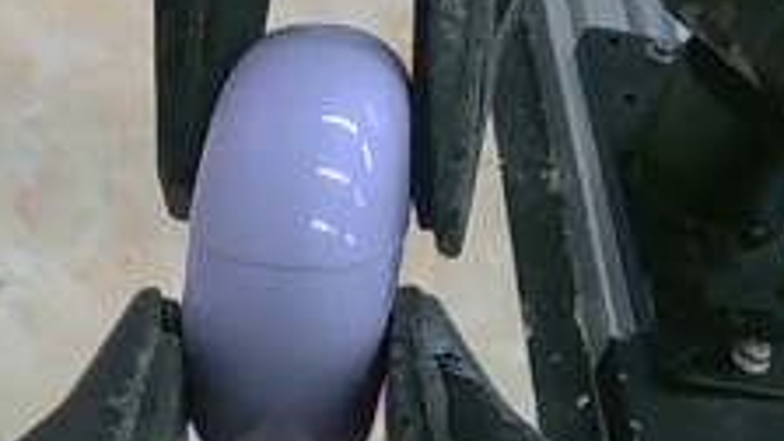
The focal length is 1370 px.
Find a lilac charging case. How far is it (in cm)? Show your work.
Pixel: (302, 183)
Edges: (189, 234), (396, 270)
Span in the image = sqrt((396 - 189)**2 + (270 - 234)**2) = 210 px
Actual span ~ 2.0 cm
Depth = focal length * actual span / span in the image = 1370 * 2.0 / 210 = 13.0 cm
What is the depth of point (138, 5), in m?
0.558
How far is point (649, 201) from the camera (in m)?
0.524
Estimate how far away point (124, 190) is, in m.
0.478
